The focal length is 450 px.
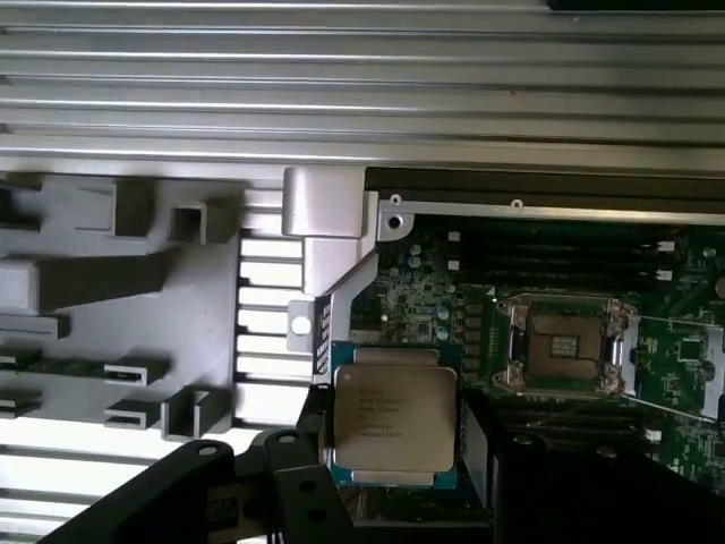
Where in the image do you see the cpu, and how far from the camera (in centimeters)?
[393,422], 13.9 centimeters

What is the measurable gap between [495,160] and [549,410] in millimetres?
196

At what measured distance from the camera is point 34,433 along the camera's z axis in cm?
38.5

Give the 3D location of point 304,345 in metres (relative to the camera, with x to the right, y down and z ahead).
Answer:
(-0.027, 0.032, 0.209)

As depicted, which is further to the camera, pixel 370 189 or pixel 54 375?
pixel 54 375

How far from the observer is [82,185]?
36.1 cm

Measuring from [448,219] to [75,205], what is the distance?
301mm

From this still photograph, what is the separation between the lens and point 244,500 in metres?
0.097

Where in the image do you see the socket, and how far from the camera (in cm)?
(563, 346), 33.0 cm

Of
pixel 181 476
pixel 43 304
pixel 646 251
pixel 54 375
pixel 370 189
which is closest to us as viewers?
pixel 181 476

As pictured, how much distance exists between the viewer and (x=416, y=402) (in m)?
0.139

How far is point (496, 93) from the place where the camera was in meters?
0.350

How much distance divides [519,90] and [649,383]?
0.246 meters

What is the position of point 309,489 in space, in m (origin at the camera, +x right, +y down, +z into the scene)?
(-0.010, 0.041, 0.086)

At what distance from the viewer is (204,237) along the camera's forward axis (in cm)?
31.9

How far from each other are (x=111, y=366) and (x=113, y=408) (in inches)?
1.37

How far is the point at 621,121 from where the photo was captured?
1.131 ft

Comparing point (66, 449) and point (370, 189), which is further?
point (66, 449)

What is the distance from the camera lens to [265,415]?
0.368 metres
